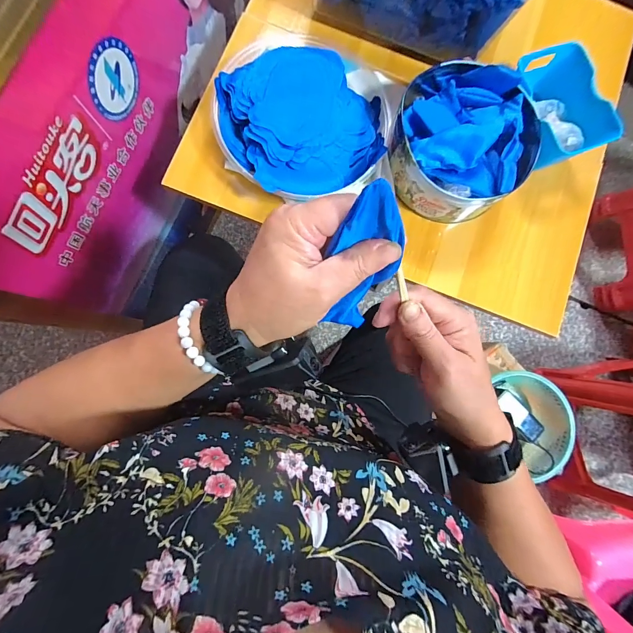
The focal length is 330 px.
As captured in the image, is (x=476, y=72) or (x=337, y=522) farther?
(x=476, y=72)

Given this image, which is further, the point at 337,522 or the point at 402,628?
the point at 337,522

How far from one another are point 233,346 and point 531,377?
2.517 ft

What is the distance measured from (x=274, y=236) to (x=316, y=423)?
20.4cm

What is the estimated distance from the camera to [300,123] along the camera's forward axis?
41.8 centimetres

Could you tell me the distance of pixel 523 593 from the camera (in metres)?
0.23

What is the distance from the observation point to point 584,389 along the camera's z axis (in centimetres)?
85.1

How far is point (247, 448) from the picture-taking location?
21.8 cm

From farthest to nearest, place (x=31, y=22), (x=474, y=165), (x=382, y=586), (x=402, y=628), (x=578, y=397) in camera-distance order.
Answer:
1. (x=578, y=397)
2. (x=474, y=165)
3. (x=31, y=22)
4. (x=382, y=586)
5. (x=402, y=628)

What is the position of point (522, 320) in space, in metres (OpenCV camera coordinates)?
(0.295, 0.005, 0.468)

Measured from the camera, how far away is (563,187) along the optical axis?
49.9cm

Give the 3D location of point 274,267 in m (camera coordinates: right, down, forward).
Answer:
(-0.026, -0.030, 0.199)

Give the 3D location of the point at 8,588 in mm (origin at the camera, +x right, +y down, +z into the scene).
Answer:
(-130, 115, 138)

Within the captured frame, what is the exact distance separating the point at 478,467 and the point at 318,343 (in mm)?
668

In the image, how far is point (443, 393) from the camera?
0.801 feet

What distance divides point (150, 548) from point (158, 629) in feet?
0.10

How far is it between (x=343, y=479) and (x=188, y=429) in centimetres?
11.3

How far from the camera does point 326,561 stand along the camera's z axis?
0.19 metres

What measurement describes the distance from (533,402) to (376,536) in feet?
2.38

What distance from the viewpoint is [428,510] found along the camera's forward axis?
232 millimetres

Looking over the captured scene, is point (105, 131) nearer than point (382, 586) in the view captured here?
No

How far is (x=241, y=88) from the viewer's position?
0.41m

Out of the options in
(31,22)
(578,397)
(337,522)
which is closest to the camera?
(337,522)
